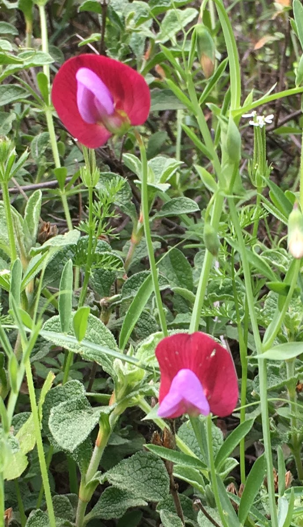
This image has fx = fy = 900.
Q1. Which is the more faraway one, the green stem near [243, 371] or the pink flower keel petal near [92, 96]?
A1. green stem

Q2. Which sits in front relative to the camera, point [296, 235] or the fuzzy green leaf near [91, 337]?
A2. point [296, 235]

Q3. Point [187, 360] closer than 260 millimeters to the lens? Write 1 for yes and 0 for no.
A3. 1

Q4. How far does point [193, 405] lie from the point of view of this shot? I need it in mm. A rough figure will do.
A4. 199

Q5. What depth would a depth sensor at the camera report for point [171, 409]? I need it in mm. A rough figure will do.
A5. 198

